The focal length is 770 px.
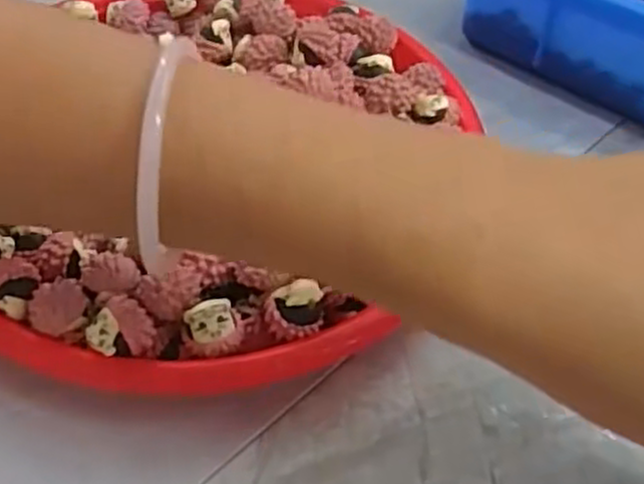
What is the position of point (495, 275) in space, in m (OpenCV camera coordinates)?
(0.036, 0.007, 0.167)

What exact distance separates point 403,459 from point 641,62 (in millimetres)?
208

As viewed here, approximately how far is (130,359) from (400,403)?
92 millimetres

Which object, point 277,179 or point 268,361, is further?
point 268,361

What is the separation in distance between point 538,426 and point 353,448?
0.062 meters

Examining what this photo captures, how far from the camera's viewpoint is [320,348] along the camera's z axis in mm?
252

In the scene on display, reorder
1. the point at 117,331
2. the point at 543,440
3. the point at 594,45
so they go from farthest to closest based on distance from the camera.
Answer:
the point at 594,45, the point at 543,440, the point at 117,331

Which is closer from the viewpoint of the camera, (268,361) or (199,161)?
(199,161)

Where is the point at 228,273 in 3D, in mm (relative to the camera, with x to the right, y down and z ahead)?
(-33, 11, 267)

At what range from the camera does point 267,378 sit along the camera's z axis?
24.6 cm

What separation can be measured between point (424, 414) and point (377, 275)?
110mm

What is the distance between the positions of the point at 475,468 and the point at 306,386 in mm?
59

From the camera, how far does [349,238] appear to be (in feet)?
0.566

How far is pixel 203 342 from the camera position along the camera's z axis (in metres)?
0.247

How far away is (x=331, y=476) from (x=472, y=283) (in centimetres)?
11.1

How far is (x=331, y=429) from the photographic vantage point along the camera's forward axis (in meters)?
0.263

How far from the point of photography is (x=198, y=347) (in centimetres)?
24.8

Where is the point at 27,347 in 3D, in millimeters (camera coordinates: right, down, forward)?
(-95, 34, 244)

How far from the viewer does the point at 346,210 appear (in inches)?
6.71

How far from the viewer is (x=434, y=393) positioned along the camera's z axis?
0.275m

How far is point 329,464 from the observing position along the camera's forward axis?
25.6 centimetres

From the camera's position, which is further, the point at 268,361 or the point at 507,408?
the point at 507,408

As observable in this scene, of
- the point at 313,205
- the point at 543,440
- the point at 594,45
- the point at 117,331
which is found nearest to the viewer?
the point at 313,205
